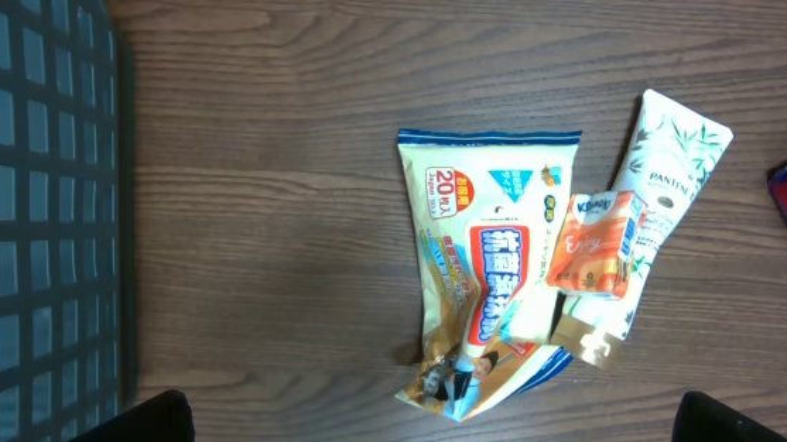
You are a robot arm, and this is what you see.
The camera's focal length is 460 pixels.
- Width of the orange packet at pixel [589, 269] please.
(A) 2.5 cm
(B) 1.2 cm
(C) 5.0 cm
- C
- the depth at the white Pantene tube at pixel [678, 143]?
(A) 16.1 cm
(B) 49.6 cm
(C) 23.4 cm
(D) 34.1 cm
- D
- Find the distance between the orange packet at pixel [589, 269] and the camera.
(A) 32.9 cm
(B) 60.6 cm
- A
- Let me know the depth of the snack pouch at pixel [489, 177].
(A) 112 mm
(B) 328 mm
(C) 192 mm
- B
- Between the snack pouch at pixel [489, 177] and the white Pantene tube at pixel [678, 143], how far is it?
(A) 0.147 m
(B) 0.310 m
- A
